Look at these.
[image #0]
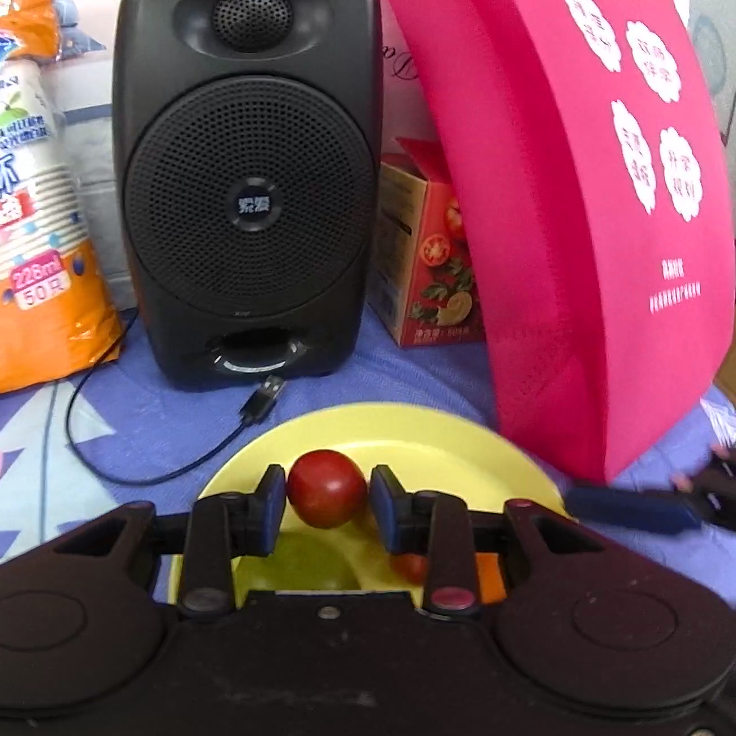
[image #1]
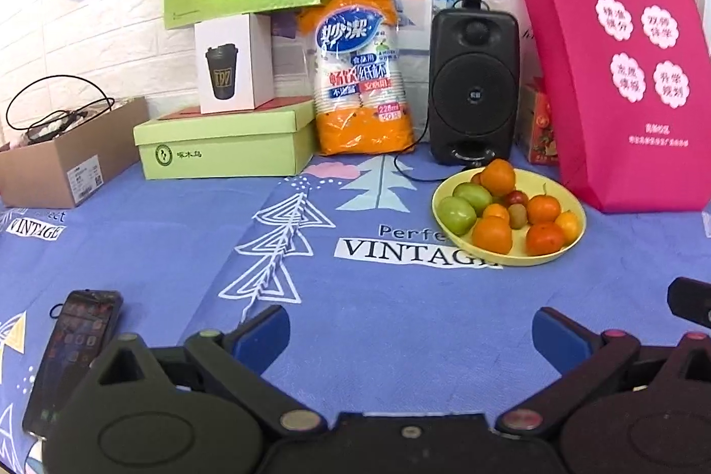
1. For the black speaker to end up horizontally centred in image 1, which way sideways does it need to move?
left
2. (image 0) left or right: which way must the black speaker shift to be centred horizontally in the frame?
right
